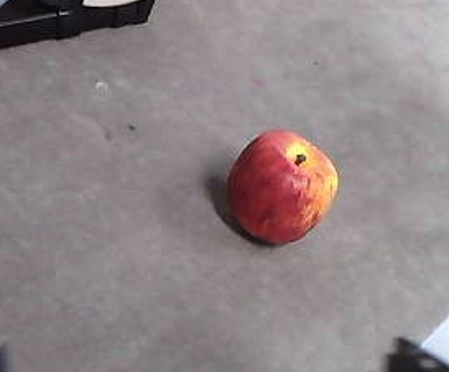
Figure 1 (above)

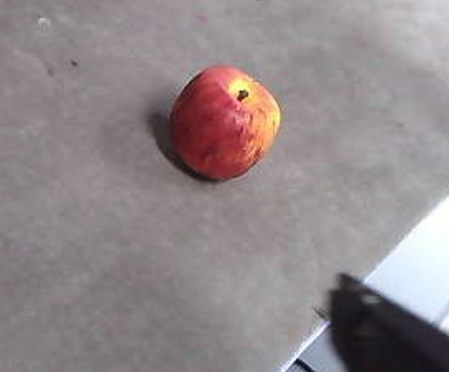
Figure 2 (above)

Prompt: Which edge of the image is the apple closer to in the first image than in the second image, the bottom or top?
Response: Bottom

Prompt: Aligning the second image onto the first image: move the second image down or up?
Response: Down

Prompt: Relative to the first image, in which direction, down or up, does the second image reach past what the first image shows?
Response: Down

